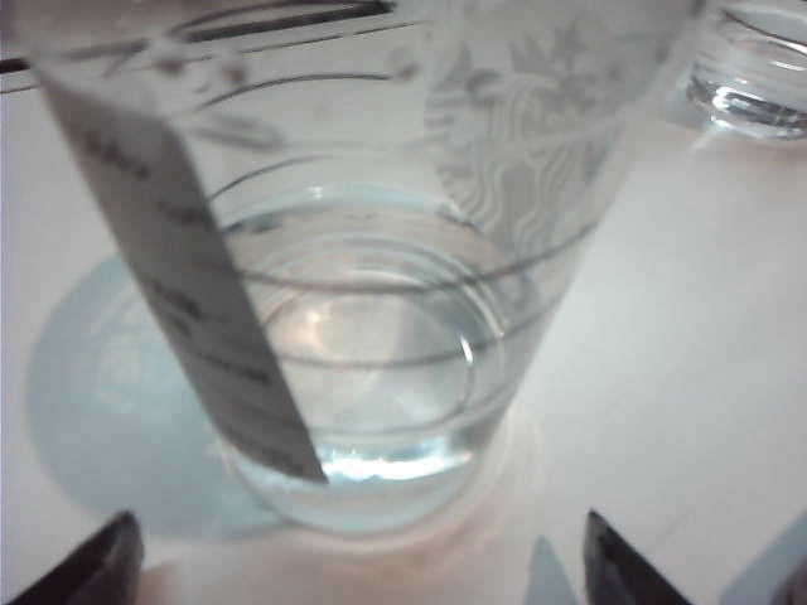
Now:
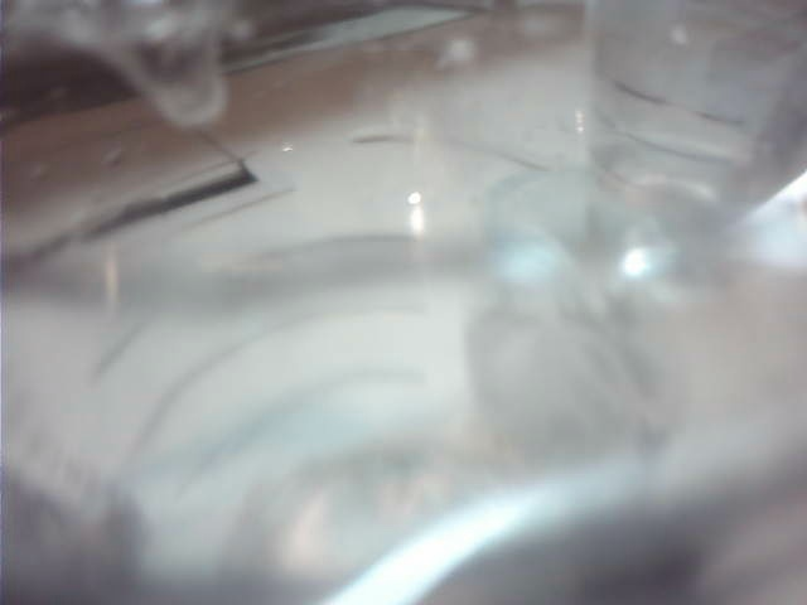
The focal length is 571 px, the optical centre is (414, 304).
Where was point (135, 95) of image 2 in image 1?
out of view
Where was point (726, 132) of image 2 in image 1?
out of view
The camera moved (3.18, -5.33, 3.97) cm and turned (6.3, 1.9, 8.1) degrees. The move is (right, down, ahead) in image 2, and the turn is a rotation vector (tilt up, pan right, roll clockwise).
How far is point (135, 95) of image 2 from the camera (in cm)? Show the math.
Match in image 1: out of view, so can't triangulate
Depth ≈ 36.4 cm
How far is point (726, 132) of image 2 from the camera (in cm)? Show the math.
Match in image 1: out of view, so can't triangulate
Depth ≈ 32.5 cm
